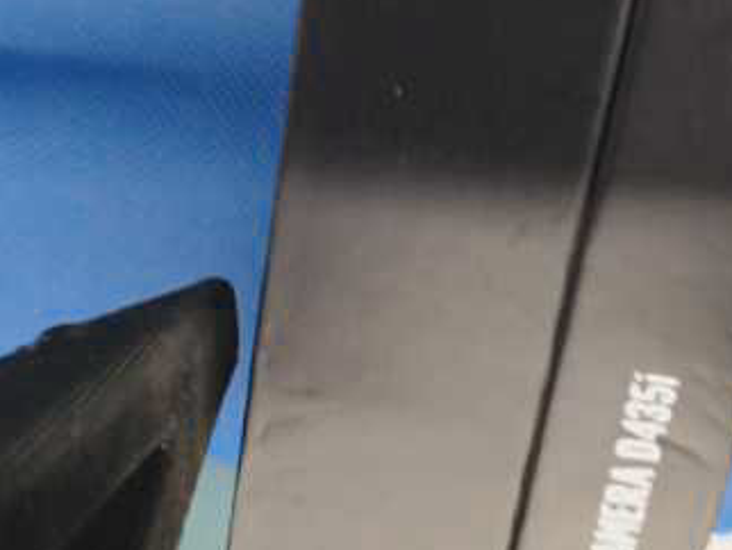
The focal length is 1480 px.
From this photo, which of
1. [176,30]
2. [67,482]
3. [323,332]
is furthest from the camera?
[176,30]

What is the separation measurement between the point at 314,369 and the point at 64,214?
113 millimetres

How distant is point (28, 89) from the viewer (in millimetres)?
240

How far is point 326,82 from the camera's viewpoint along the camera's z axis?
13.2 centimetres

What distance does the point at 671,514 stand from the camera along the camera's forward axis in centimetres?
15.0

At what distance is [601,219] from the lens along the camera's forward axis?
0.446ft

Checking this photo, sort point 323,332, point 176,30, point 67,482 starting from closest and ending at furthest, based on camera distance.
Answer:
1. point 67,482
2. point 323,332
3. point 176,30

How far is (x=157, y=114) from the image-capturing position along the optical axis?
239 mm

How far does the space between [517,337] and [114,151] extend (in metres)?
0.117

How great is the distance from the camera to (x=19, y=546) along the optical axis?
108mm

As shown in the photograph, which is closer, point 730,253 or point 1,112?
point 730,253

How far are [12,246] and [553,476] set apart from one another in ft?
0.430

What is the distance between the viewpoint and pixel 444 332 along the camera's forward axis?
143 millimetres

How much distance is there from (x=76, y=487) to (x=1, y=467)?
0.048 ft

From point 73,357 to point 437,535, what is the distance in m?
0.046

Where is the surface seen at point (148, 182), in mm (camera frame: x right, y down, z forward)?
(-35, -15, 244)

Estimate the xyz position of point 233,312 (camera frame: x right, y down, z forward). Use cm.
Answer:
(-1.5, 0.4, 16.6)

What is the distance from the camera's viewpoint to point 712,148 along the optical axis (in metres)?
0.131

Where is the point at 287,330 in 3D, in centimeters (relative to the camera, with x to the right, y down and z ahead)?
(-0.8, 0.5, 14.5)

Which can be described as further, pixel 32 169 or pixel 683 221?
pixel 32 169

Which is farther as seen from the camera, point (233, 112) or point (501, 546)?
point (233, 112)

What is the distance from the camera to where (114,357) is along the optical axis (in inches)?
5.02
